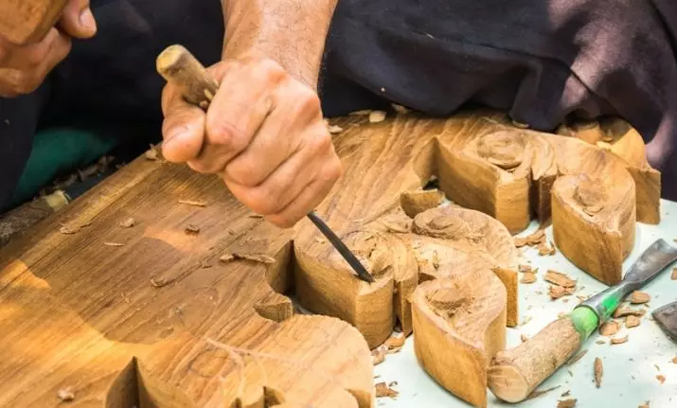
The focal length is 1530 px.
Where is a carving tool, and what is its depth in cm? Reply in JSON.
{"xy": [202, 97], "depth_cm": 93.7}
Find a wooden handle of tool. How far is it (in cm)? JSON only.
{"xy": [532, 361], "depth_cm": 102.0}
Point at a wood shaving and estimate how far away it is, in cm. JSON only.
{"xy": [247, 257], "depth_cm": 108.3}
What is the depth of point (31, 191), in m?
1.235
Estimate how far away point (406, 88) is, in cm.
125.3
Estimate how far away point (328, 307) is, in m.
1.086
